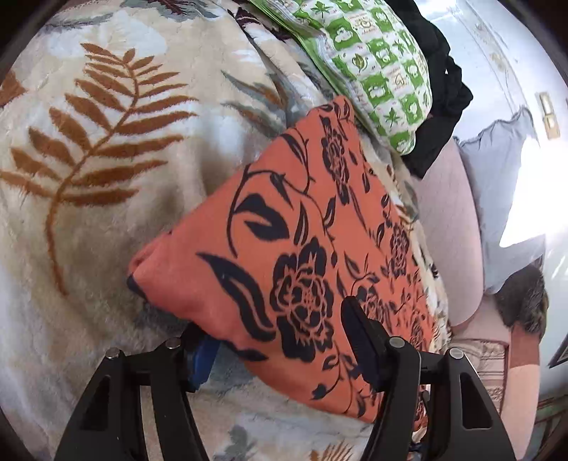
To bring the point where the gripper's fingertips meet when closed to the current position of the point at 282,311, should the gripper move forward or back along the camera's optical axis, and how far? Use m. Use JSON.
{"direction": "back", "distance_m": 0.030}

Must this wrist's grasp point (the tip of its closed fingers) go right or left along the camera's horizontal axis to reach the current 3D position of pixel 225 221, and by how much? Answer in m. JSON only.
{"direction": "left", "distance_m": 0.023}

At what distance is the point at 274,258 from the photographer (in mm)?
100

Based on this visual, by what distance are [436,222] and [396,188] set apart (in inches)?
6.96

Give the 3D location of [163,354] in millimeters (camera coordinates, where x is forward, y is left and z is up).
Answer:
(65, 45, -41)

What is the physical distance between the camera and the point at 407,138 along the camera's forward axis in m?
0.268

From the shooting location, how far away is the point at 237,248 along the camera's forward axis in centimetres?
8.6

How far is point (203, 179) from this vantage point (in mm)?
116

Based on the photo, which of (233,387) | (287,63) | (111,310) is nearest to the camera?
(111,310)

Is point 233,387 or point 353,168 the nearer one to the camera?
point 233,387

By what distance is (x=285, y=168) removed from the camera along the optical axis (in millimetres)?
115

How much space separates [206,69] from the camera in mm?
138

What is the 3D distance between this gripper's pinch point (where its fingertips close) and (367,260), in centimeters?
11.3

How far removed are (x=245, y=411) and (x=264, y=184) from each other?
136mm

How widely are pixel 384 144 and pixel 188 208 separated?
0.322 m

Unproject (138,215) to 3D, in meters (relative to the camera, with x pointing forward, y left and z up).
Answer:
(0.090, 0.072, 0.014)

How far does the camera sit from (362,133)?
13.15 inches

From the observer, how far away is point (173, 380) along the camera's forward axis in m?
0.054

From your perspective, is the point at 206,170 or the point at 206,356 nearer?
the point at 206,356

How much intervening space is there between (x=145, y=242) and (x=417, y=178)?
1.650 ft

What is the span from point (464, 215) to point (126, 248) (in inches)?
25.50

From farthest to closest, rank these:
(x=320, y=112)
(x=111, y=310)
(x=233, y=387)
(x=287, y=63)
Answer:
(x=287, y=63)
(x=320, y=112)
(x=233, y=387)
(x=111, y=310)

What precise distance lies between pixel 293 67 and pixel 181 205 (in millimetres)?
227

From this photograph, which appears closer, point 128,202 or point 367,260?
point 128,202

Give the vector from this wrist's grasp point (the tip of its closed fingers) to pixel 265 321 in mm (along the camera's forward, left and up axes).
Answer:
(-39, 7, 1)

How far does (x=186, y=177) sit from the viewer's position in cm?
10.8

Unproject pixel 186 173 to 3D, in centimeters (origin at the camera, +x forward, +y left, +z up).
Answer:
(10.8, 5.4, 3.9)
